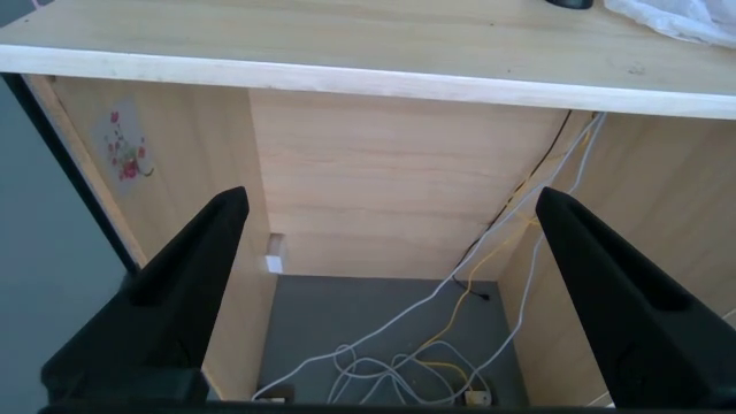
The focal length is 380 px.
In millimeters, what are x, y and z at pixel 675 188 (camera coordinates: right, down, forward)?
(528, -51, 643)

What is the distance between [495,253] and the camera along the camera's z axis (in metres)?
1.18

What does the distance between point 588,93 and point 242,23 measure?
0.861ft

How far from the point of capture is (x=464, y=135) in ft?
2.89

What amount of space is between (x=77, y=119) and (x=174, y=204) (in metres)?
0.20

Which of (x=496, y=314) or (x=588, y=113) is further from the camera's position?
(x=496, y=314)

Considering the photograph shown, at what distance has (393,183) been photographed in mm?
984

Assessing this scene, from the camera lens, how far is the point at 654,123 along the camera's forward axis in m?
0.69

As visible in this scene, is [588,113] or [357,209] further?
[357,209]

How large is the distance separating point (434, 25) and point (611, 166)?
0.66m

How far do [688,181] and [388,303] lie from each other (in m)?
0.82

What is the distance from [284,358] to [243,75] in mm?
985

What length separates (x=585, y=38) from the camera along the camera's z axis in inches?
12.70

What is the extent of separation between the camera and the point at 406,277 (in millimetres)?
1286

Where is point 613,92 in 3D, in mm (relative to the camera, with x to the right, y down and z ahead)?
(173, -88, 264)

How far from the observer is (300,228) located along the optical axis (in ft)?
3.62

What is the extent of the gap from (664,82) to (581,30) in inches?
3.59

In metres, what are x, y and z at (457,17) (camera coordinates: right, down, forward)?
(0.079, -0.176, 0.330)

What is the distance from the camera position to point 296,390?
104.3 centimetres

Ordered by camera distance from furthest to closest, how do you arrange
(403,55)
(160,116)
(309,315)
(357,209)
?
(309,315) → (357,209) → (160,116) → (403,55)

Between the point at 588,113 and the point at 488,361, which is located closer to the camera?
the point at 588,113

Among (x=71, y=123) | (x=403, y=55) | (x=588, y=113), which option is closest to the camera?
(x=403, y=55)

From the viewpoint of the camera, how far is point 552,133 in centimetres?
87.8
